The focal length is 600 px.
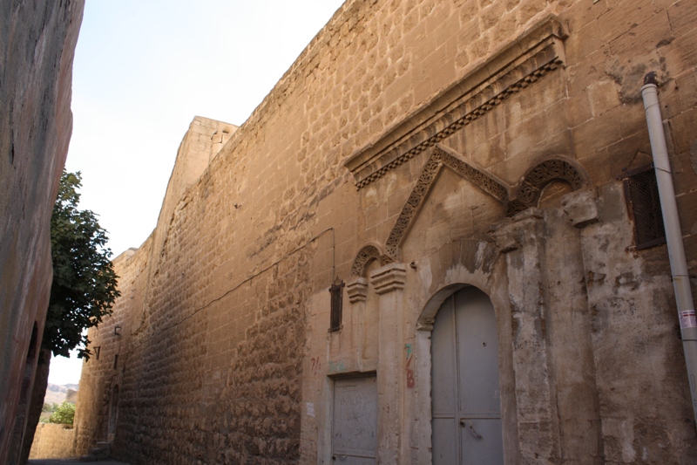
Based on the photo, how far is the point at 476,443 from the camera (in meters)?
4.23

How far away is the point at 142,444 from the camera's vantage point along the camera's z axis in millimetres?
12789

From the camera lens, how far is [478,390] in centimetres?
435

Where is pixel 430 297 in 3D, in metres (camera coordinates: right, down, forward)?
(0.66, 0.51, 4.78)

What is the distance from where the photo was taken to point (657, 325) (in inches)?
120

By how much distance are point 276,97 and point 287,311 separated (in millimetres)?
3326

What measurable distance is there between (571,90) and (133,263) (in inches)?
672

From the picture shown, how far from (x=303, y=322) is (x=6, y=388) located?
331 cm

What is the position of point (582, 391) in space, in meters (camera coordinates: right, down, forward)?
(1.31, 0.89, 3.36)

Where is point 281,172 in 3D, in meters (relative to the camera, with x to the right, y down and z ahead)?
(-0.92, -0.83, 8.25)

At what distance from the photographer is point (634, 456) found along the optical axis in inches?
118

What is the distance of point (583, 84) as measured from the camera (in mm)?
3787

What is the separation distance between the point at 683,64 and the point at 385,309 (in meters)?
2.94

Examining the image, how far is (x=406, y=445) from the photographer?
15.5ft

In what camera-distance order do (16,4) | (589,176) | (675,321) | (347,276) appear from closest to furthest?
(16,4) → (675,321) → (589,176) → (347,276)

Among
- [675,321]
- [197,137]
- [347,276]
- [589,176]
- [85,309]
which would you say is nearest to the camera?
[675,321]

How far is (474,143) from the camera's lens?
4.59 m

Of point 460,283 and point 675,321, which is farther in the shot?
point 460,283

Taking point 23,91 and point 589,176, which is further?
point 589,176

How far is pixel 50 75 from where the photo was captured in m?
2.94

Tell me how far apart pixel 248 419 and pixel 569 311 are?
17.1 feet

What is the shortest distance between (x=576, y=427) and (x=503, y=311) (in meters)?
0.91

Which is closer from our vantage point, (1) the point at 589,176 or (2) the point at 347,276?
(1) the point at 589,176
